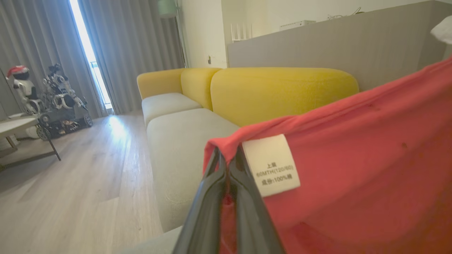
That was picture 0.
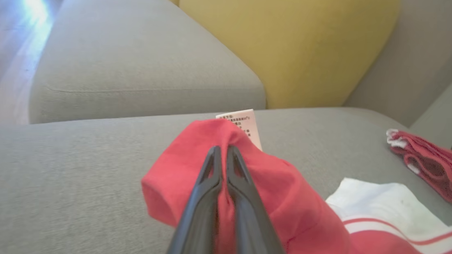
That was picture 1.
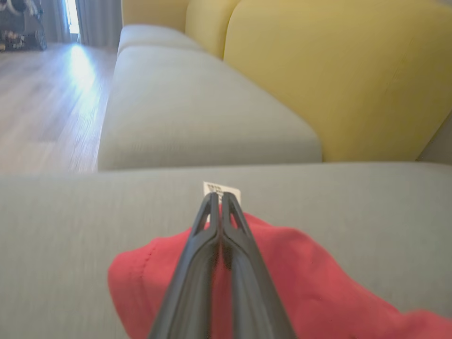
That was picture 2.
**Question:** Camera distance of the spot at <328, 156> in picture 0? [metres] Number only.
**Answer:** 0.11

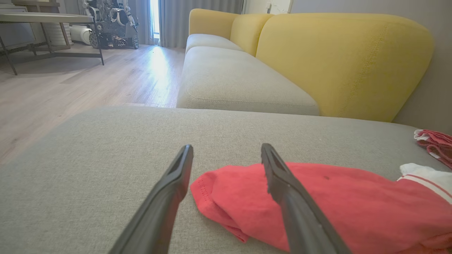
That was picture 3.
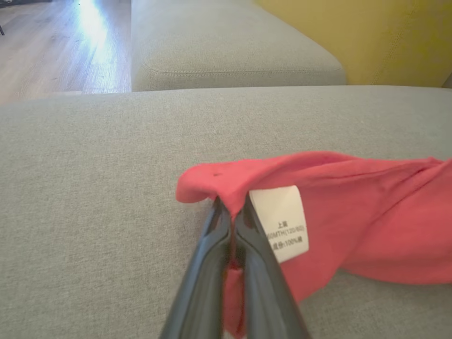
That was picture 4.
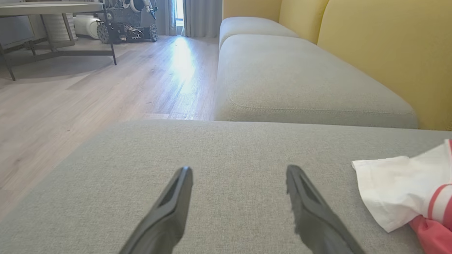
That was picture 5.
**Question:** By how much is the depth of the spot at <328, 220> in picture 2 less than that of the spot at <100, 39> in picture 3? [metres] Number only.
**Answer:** 2.19

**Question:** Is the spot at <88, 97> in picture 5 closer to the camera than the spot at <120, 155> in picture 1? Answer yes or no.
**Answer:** No

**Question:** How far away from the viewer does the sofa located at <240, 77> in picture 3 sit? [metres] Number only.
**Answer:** 0.74

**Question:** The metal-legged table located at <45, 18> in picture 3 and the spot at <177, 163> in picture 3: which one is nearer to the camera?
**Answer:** spot at <177, 163> in picture 3

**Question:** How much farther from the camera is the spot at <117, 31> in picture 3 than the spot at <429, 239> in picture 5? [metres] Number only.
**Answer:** 2.44

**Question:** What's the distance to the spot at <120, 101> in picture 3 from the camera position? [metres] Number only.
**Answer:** 1.21

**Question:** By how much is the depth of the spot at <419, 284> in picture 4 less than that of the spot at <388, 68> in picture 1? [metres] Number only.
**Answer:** 0.48

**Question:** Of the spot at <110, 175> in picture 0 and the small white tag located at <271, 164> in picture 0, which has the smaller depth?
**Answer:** small white tag located at <271, 164> in picture 0

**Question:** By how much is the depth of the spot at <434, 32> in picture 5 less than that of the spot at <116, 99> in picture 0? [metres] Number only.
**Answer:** 2.51

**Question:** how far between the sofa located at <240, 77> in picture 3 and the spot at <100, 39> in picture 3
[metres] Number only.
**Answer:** 2.85

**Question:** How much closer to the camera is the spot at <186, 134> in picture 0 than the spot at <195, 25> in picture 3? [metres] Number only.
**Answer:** 1.50

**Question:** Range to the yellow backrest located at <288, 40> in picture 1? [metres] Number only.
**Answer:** 0.57

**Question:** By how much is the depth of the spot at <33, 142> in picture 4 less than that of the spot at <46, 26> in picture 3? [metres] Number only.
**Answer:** 1.71

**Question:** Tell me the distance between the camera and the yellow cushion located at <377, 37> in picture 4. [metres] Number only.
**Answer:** 0.58

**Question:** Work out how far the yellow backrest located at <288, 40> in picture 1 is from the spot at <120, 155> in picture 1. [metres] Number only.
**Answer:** 0.53

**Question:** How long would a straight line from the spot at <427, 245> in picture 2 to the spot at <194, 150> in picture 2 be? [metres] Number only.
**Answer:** 0.41

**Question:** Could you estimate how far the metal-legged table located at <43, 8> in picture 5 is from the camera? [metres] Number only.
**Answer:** 1.62

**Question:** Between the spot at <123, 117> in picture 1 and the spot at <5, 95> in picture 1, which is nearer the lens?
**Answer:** spot at <123, 117> in picture 1

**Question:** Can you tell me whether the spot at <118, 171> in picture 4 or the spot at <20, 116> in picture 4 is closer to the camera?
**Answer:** spot at <118, 171> in picture 4

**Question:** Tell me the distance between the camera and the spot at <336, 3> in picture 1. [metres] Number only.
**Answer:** 0.47

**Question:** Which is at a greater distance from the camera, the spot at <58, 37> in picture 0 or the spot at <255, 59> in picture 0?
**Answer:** spot at <58, 37> in picture 0

